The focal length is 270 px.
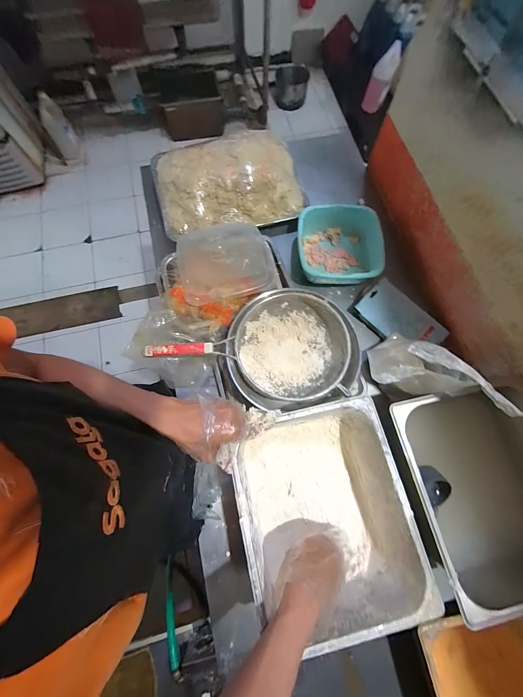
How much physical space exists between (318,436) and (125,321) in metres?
1.45

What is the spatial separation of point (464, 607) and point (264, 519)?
0.32 m

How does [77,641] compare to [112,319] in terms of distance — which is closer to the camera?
[77,641]

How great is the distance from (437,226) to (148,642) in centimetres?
120.1

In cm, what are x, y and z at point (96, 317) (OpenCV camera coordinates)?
(-98.3, -18.5, 161.3)

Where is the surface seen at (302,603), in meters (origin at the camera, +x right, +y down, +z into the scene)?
(0.054, 0.340, 0.359)

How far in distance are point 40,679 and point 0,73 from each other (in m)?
2.65

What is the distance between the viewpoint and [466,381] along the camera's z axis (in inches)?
16.20

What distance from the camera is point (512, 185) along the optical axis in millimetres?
454

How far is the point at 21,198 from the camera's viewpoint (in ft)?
6.37

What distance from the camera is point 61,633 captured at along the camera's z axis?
18.0 cm

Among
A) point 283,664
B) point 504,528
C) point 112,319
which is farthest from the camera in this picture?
point 112,319

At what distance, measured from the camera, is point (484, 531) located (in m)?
0.52

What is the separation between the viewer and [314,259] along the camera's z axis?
0.72m

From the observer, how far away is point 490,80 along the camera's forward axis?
453 mm

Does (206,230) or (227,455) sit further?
(206,230)

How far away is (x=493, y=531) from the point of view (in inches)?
20.28

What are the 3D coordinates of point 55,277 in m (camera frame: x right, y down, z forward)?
(-1.388, -0.480, 1.821)

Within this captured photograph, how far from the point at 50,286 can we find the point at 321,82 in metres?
2.47

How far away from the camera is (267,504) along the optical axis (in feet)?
1.72

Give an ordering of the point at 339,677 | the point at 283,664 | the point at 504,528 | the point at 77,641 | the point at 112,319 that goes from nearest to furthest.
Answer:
the point at 77,641 → the point at 283,664 → the point at 504,528 → the point at 339,677 → the point at 112,319

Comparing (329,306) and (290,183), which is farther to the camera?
(290,183)

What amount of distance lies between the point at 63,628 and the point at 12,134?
253.2 cm
